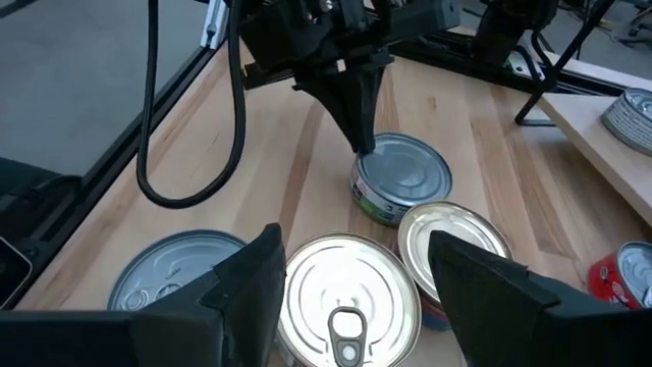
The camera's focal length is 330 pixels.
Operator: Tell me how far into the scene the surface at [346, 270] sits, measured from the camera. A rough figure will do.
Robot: Judging by eye, the surface at [346, 270] is 20 centimeters from the camera.
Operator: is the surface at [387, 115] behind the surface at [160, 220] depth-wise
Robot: Yes
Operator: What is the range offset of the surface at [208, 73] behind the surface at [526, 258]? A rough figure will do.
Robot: Along the optical axis, the surface at [208, 73] is offset behind the surface at [526, 258] by 7 centimeters.
